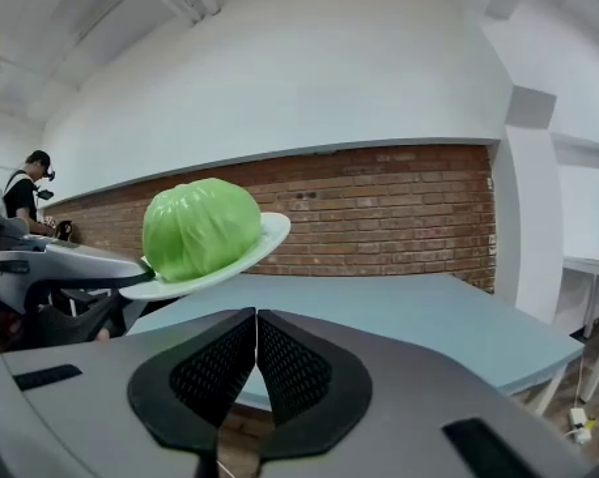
In three-dimensional space, how far apart are the spot at pixel [222, 333] and the table located at [425, 314] in inches? Digits only.
=> 27.0
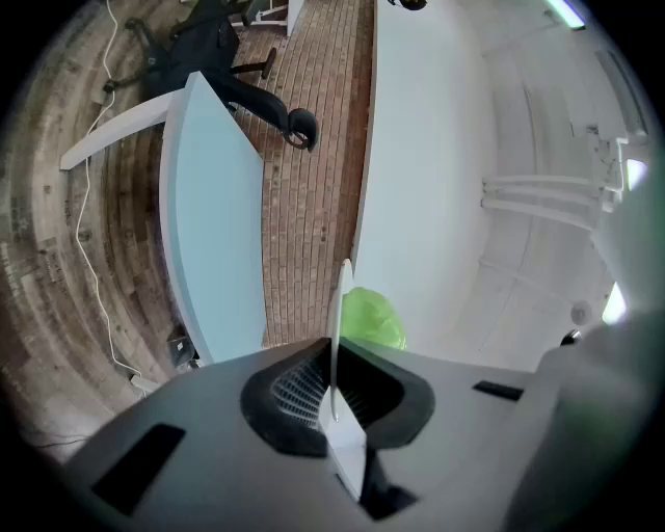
In three-dimensional space, how far apart are the spot at pixel [371, 190] and the spot at pixel [471, 212] in inches? Digits only.
=> 43.3
